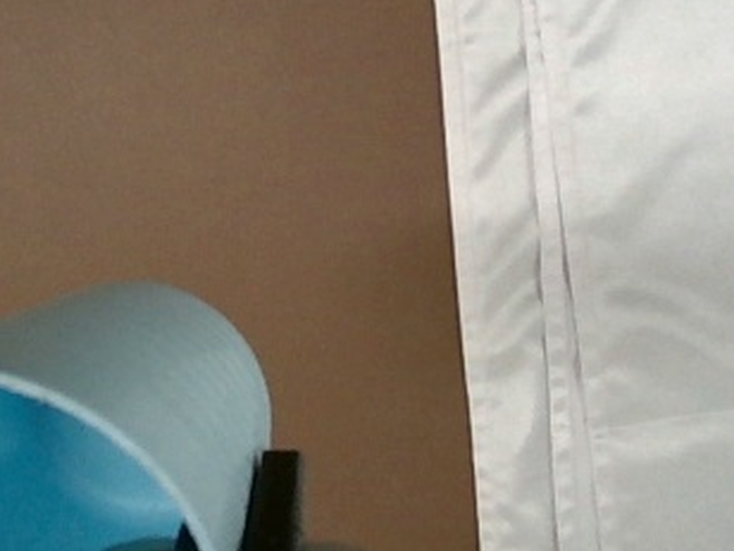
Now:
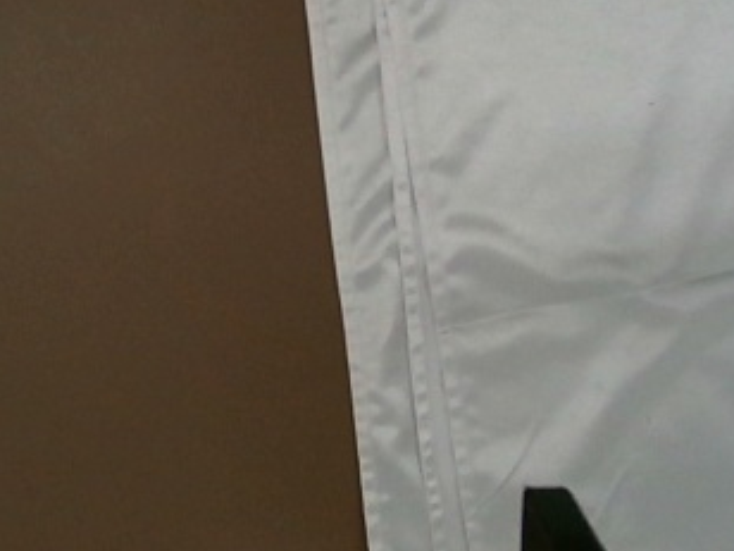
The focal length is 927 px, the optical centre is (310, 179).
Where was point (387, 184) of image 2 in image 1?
[532, 248]
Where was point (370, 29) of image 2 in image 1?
[518, 52]
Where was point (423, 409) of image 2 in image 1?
[567, 530]
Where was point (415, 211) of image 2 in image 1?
[568, 282]
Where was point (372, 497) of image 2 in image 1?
out of view
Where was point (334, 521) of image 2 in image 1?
out of view
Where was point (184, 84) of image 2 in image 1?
[282, 115]
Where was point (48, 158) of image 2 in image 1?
[114, 201]
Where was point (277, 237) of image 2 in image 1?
[391, 307]
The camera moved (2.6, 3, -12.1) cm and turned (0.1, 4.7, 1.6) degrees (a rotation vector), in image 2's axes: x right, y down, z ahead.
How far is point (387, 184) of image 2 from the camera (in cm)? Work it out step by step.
Same point in image 1: (532, 248)
Lens distortion: small
Corrected for the turn = (532, 248) rotated by (-0.1, -4.7, -1.6) degrees = (455, 243)
Shift in x = 455 - 387 = 68 px
Pixels from centre = 455 - 310 = 145 px
Depth = (focal length · move right - pixels from centre · move ahead) / shift = (927 · 2.6 - 145 · (-12.1)) / 68 = (2410.2 - (-1754.5)) / 68 = 4164.7 / 68 = 61.2 cm
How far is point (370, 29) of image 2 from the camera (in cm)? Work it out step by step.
Same point in image 1: (518, 52)
Lens distortion: small
Corrected for the turn = (518, 52) rotated by (-0.1, -4.7, -1.6) degrees = (436, 51)
Shift in x = 436 - 370 = 66 px
Pixels from centre = 436 - 310 = 126 px
Depth = (focal length · move right - pixels from centre · move ahead) / shift = (927 · 2.6 - 126 · (-12.1)) / 66 = (2410.2 - (-1524.6)) / 66 = 3934.8 / 66 = 59.6 cm
